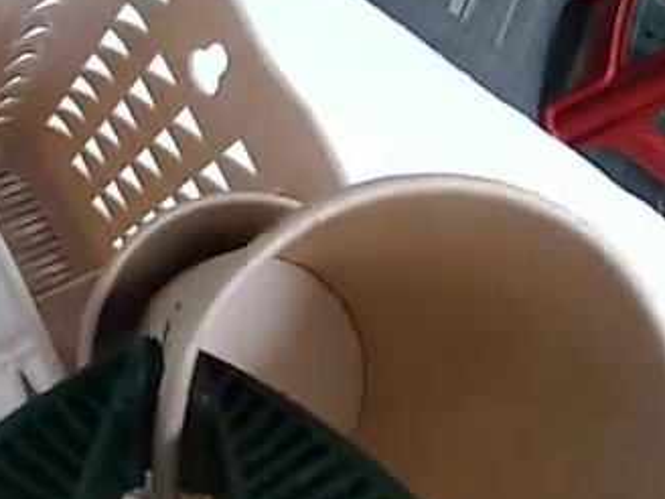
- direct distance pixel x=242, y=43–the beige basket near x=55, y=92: 9 centimeters.
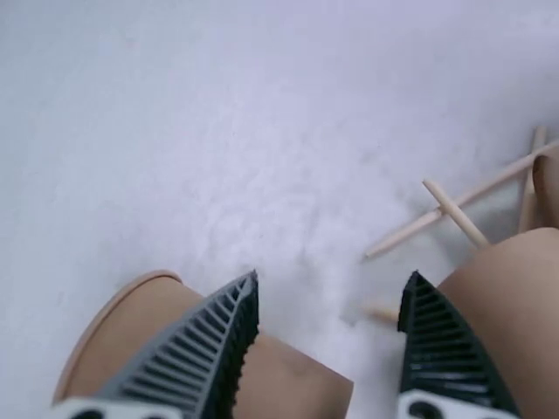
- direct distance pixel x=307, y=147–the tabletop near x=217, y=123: 5 centimeters.
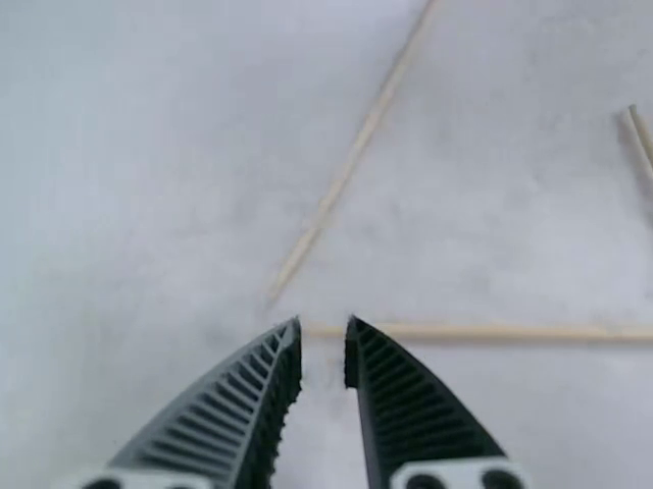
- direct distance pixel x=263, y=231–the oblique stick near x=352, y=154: 4 centimeters.
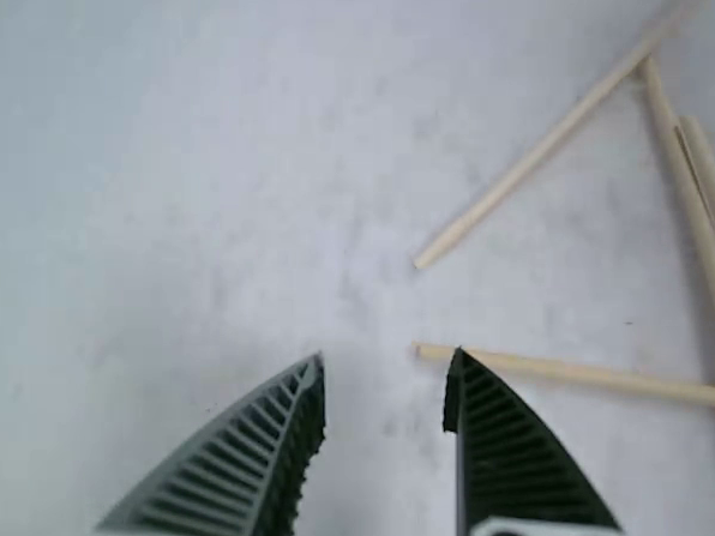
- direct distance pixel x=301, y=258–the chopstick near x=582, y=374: 9 centimeters.
